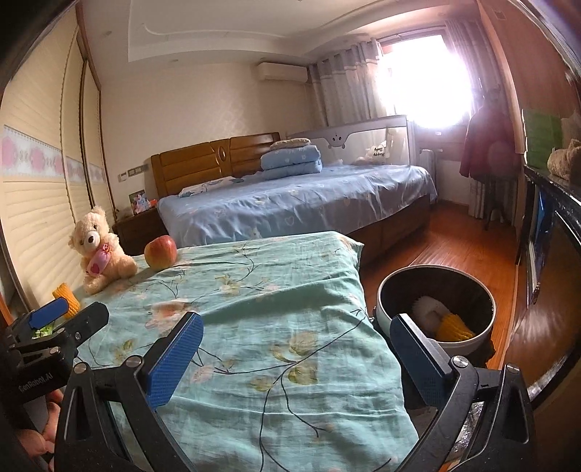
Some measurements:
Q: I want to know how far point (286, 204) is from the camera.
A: It's roughly 32.3 in from the lens.
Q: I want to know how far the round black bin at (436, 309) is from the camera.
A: It's roughly 13.1 in from the lens.
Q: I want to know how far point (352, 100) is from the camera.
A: It's roughly 97.9 in from the lens.
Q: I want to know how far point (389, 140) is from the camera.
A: It's roughly 68.0 in from the lens.
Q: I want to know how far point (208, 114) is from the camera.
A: It's roughly 91.9 in from the lens.
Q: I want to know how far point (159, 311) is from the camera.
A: It's roughly 13.0 in from the lens.
